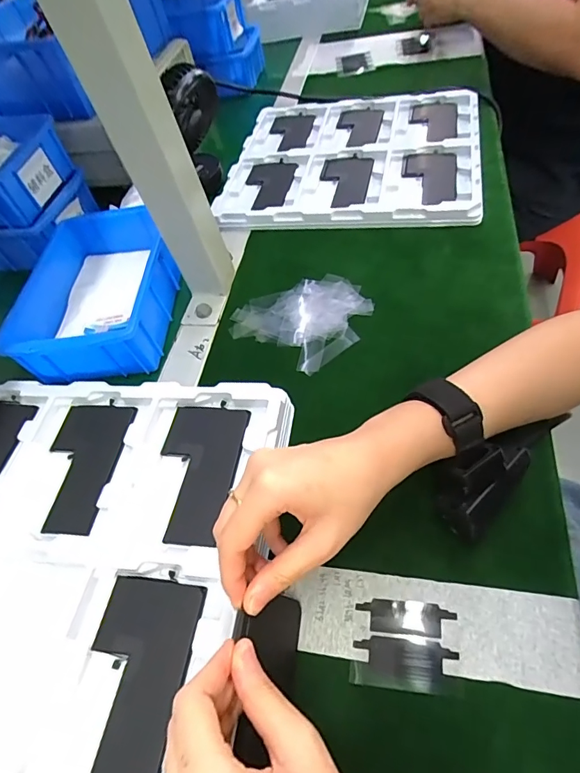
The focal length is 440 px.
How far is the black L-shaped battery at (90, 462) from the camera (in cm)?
34.5
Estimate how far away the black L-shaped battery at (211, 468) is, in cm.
32.5
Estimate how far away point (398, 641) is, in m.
0.261
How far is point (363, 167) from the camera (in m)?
0.547
